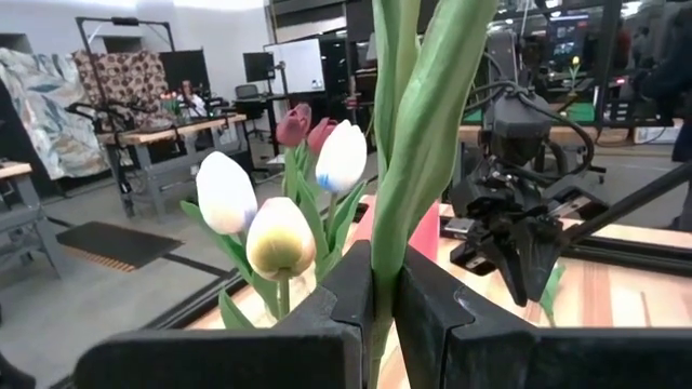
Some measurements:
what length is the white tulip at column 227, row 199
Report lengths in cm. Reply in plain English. Around 4.8 centimetres, longest side.
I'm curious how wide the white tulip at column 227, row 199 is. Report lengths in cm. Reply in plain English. Just about 3.0 centimetres.
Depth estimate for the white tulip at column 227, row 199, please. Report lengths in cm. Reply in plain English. About 19.6 centimetres from the camera.
